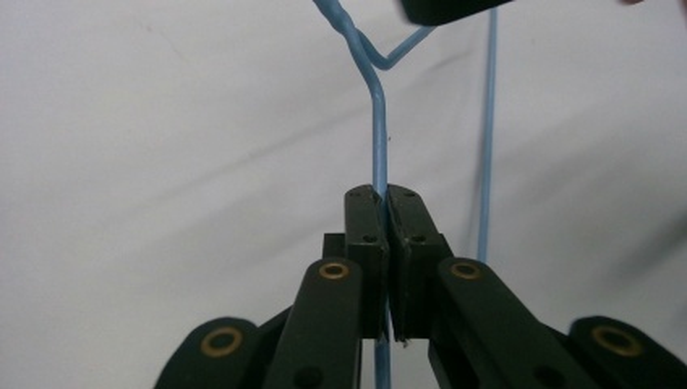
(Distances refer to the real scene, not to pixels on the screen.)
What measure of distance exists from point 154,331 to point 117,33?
0.629 ft

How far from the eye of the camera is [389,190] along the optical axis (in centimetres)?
11.1

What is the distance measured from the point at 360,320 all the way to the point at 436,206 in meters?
0.13

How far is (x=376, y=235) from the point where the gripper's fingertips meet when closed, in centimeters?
3.1

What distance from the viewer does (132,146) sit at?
0.19 m

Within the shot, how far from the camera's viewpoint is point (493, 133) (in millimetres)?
210

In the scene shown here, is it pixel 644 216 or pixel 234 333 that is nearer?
pixel 234 333

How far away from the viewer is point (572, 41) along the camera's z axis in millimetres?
254

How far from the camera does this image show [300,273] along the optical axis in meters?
0.16

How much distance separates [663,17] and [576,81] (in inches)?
4.65

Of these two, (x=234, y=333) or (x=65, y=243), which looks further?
(x=65, y=243)

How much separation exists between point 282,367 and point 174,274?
129 mm

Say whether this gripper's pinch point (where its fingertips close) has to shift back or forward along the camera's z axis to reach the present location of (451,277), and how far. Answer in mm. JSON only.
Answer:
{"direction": "back", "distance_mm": 42}

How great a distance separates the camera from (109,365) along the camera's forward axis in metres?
0.14

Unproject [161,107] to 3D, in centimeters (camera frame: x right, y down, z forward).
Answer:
(-10.5, -5.0, 20.1)

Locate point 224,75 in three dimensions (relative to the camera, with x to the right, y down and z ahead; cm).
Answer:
(-7.3, -7.3, 21.6)

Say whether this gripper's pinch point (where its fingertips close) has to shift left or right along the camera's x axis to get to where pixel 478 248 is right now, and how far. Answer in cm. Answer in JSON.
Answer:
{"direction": "right", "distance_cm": 5.8}

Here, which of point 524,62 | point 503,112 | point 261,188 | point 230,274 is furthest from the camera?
point 524,62

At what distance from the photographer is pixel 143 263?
16.1 cm

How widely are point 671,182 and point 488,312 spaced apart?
219 mm

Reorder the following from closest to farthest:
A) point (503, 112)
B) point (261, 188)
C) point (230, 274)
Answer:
point (230, 274) < point (261, 188) < point (503, 112)

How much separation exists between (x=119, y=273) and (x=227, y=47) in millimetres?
150

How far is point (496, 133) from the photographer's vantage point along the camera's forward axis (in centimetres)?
21.0

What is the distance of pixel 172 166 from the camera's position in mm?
185

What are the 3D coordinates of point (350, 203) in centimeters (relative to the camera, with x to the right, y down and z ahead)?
(0.2, 0.2, 10.0)

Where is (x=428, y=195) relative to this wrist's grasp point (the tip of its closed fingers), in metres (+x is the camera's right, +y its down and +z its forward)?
(0.036, -0.007, 0.074)

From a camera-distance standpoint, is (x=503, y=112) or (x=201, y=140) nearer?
(x=201, y=140)
